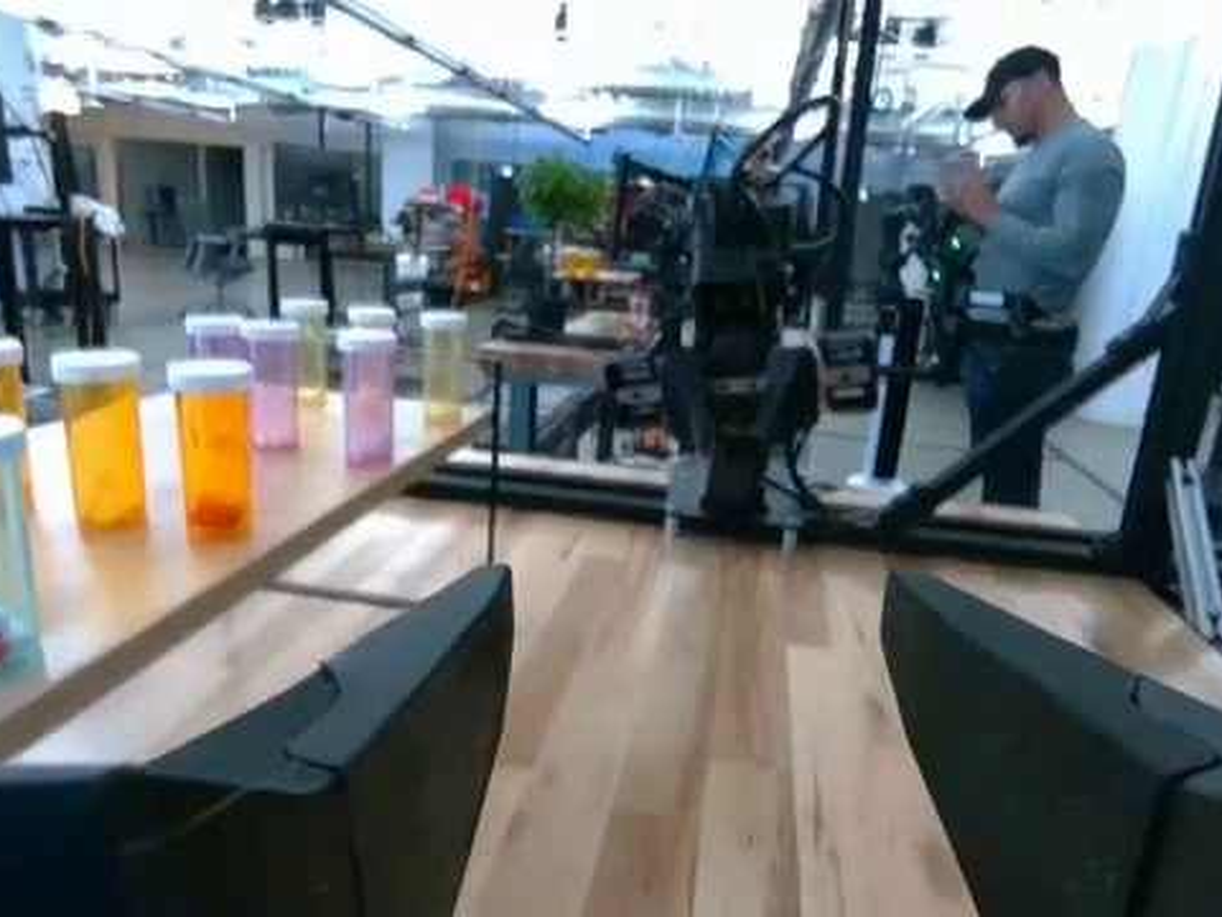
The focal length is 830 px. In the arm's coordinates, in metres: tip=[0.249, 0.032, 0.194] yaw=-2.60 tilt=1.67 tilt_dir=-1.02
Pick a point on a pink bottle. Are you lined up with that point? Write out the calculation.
Pink bottle: at (365, 342)
Going straight down, the gripper lands: below the image
Offset right in the image: about -0.141 m
Offset up in the image: about 0.284 m
Image right, in the arm's axes = (cos(yaw), sin(yaw)) = (cos(-2.60), sin(-2.60)) = (-0.857, -0.516)
Image up, in the arm's axes = (-sin(yaw), cos(yaw)) = (0.516, -0.857)
Move = offset right * image right + offset up * image up = -0.141 * (-0.857, -0.516) + 0.284 * (0.516, -0.857) = (0.267, -0.171) m
Target = tip + move = (0.249, 0.032) + (0.267, -0.171) = (0.516, -0.139) m
Distance to move = sqrt(0.267^2 + (-0.171)^2) = 0.317 m
Lined up (within 0.02 m)? 0.317 >= 0.02, so no
